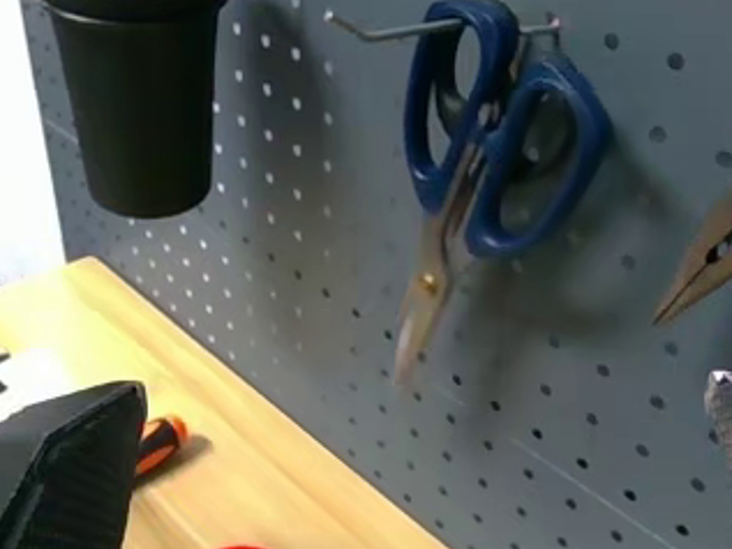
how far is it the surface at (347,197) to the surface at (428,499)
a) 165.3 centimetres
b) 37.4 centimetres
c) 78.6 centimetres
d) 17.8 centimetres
d
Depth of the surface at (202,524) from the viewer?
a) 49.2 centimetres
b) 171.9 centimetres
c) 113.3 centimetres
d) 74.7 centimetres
a
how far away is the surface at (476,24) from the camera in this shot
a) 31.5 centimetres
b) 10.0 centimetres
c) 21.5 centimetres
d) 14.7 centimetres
a
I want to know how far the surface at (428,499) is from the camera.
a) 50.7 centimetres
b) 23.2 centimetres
a
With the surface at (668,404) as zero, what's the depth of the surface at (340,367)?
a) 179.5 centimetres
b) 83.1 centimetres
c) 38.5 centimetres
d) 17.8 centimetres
d
